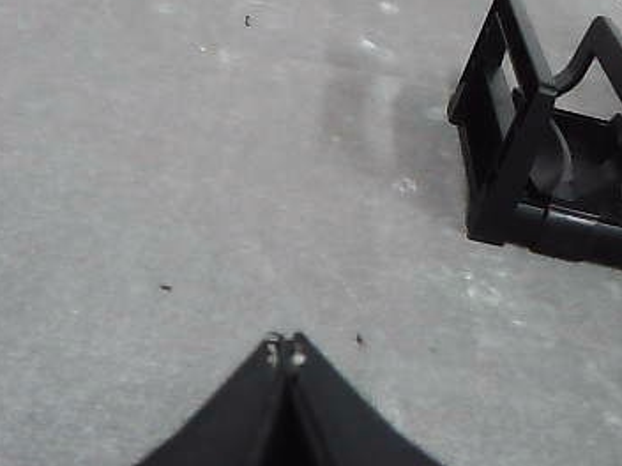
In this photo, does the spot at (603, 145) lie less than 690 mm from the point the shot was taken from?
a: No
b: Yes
b
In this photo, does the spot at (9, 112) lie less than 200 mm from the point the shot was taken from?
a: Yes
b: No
b
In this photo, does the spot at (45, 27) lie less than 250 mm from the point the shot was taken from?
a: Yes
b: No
b
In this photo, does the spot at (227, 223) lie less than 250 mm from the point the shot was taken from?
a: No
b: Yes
a
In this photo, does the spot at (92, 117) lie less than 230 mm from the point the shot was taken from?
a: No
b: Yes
a
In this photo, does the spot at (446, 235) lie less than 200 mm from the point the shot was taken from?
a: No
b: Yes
a
